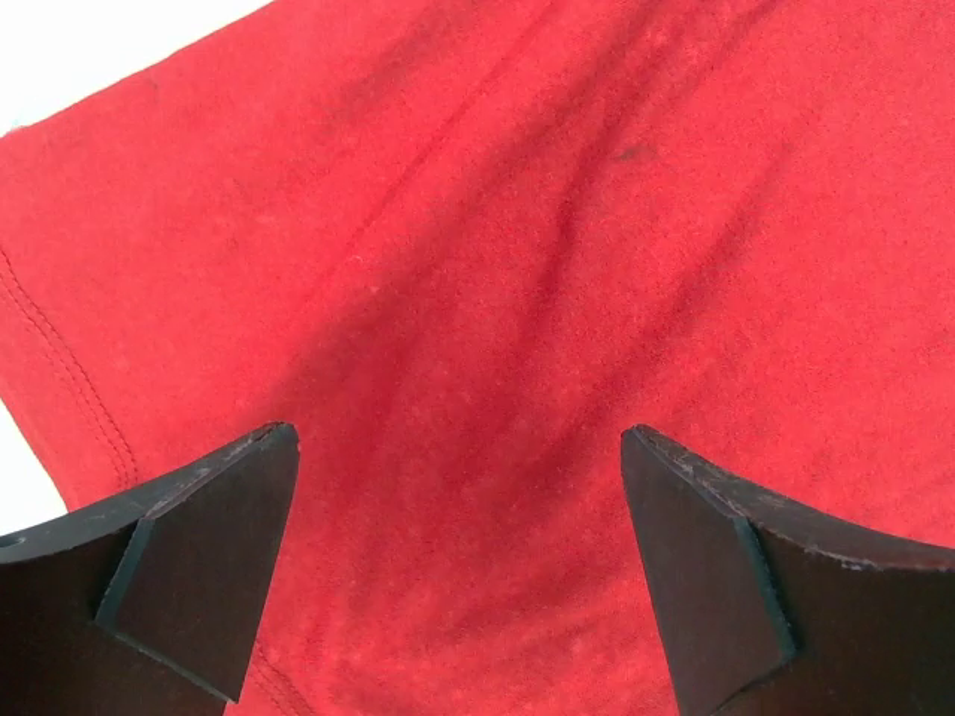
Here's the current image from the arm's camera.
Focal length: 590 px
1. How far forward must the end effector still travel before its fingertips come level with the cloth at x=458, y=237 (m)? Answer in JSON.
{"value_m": 0.060}
